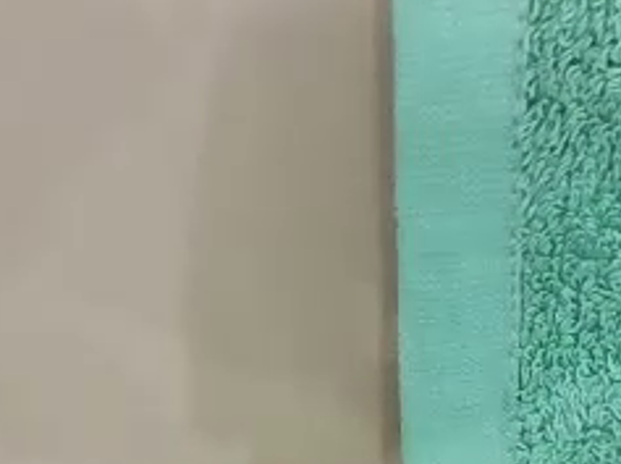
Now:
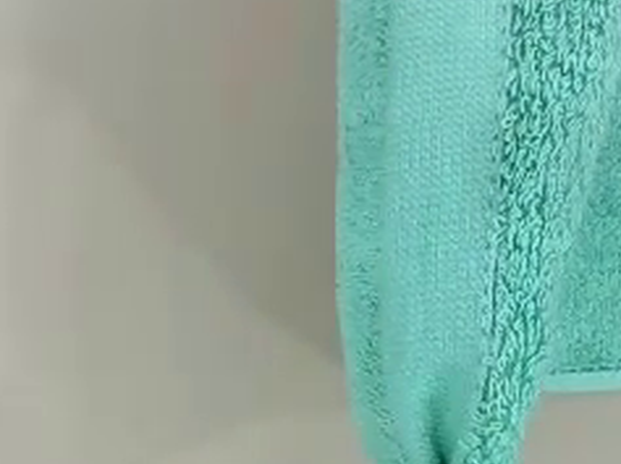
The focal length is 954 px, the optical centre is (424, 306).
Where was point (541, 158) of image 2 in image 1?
moved
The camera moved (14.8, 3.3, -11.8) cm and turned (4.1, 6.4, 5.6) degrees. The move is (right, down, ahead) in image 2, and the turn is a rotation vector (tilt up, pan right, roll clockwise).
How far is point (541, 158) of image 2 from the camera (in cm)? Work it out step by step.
Match in image 1: it moved, so can't triangulate
Depth ≈ 13.0 cm
